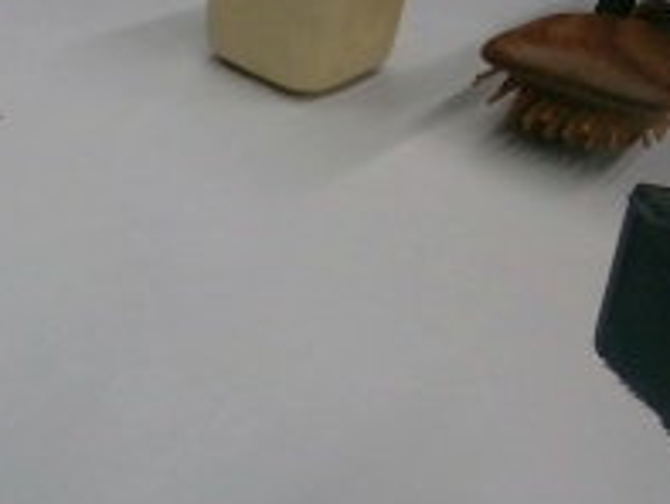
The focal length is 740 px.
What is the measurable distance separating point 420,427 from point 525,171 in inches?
6.52

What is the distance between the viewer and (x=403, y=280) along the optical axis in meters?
0.274

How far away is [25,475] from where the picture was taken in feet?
0.593

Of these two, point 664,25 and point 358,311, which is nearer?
point 358,311

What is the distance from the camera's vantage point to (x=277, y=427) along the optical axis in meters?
0.211

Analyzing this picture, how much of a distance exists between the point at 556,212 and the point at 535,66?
0.231ft

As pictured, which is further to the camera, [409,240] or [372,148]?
[372,148]

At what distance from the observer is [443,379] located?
0.786 ft

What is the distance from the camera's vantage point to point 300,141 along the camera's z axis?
34.2 cm

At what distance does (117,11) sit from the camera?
1.425ft

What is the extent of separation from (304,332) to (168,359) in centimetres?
4.6

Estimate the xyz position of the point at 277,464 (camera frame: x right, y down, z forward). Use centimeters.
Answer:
(-1.6, 5.7, 20.1)

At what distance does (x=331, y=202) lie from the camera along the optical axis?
0.306 meters

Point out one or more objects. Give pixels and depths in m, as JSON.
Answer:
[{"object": "brush", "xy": [593, 63], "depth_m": 0.346}]

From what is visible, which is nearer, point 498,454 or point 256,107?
point 498,454

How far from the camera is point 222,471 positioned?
0.196 meters

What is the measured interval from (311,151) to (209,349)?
13.4 centimetres

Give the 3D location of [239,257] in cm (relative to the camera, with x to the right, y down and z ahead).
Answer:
(-3.5, 0.2, 26.8)
